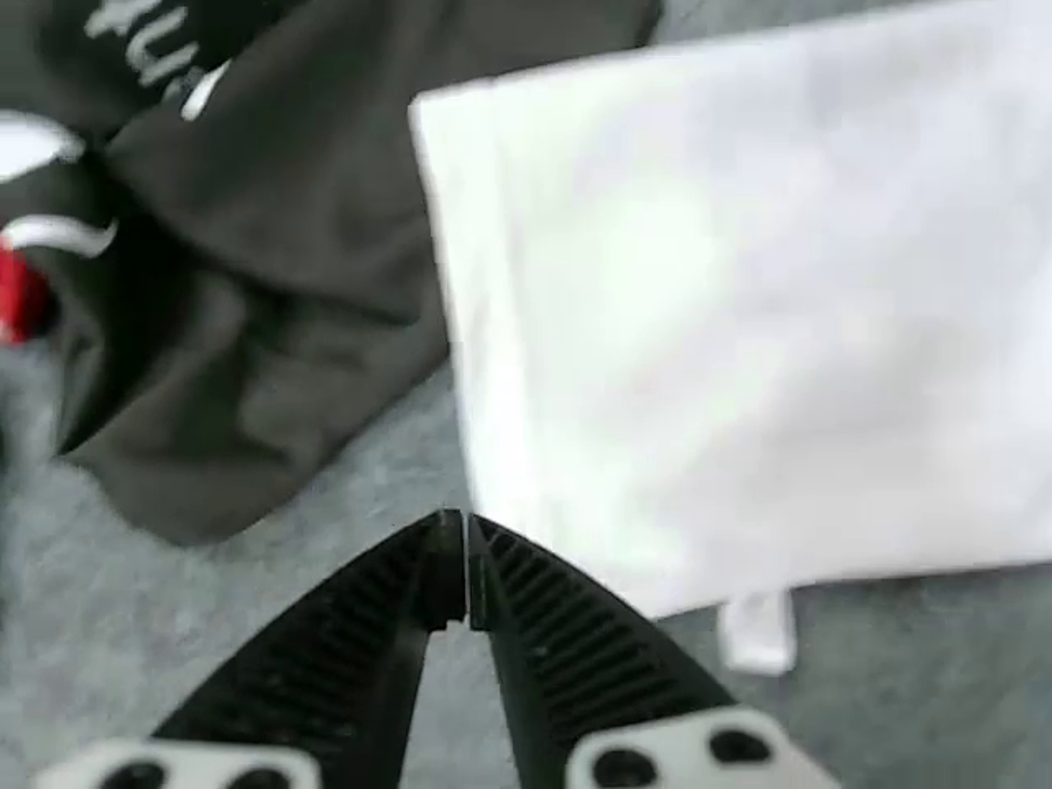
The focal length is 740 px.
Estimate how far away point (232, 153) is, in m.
0.186
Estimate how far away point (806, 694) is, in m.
0.196
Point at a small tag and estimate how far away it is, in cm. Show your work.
Location: (756, 633)
Edges: (756, 594), (756, 673)
Span in pixels = 673 − 594 = 79 px
Actual span ≈ 2.0 cm
Depth = focal length × actual span ÷ span in pixels = 740 × 2.0 ÷ 79 = 18.7 cm
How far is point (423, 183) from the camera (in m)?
0.207
